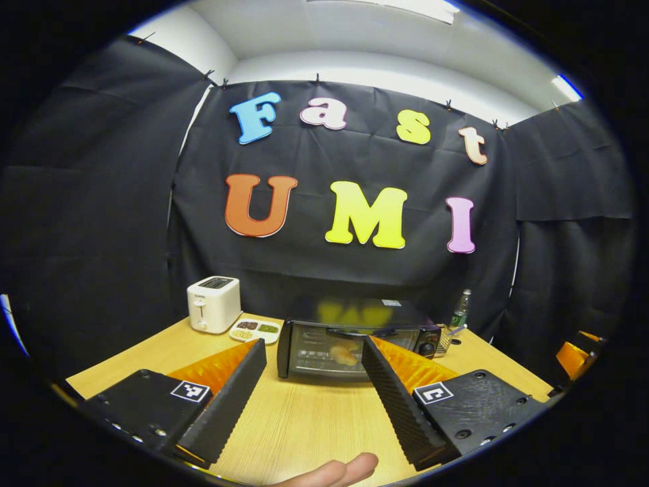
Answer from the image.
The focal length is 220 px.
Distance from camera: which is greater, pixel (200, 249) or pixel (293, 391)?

pixel (200, 249)

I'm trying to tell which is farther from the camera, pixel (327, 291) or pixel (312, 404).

pixel (327, 291)

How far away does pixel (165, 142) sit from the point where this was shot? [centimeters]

63 cm

